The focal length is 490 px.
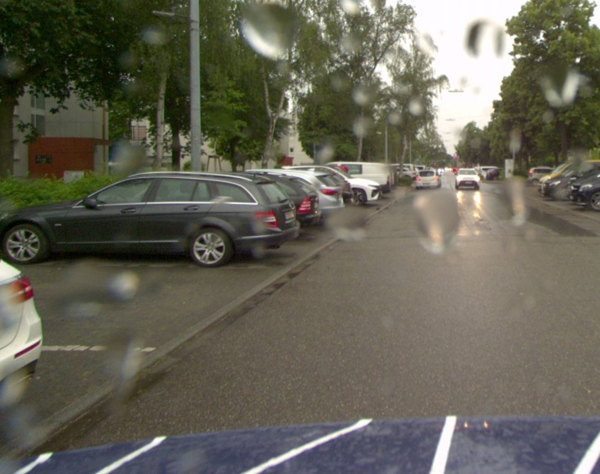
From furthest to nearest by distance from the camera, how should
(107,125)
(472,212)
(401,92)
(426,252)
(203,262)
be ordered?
(107,125) → (401,92) → (472,212) → (426,252) → (203,262)

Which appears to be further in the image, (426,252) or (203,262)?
(426,252)

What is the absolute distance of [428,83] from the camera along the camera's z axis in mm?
43111

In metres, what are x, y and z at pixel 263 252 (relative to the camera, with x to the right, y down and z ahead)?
(-0.45, 0.22, 8.19)

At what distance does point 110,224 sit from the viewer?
28.1 feet

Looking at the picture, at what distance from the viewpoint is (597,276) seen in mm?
6682

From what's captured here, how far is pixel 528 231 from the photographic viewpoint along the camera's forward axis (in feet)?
37.3

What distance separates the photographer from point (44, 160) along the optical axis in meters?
36.4

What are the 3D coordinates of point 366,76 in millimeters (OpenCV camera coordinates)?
(4820, -11656, 34948)

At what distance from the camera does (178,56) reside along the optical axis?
21127 millimetres

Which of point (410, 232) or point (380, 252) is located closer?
point (380, 252)

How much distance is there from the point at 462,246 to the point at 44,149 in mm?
32757

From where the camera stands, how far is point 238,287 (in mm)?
7625

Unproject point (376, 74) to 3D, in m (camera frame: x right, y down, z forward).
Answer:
(6.07, -13.02, 38.27)

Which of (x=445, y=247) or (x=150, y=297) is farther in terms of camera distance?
(x=445, y=247)

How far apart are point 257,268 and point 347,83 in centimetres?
2837

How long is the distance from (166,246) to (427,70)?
40.5 m

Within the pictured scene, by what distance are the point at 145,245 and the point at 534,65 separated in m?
27.9

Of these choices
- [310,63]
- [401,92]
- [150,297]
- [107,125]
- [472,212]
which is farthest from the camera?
[107,125]

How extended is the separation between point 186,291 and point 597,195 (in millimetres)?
13722

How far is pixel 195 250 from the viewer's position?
8.34m

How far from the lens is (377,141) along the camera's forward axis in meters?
74.6

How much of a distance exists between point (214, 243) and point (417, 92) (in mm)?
31698
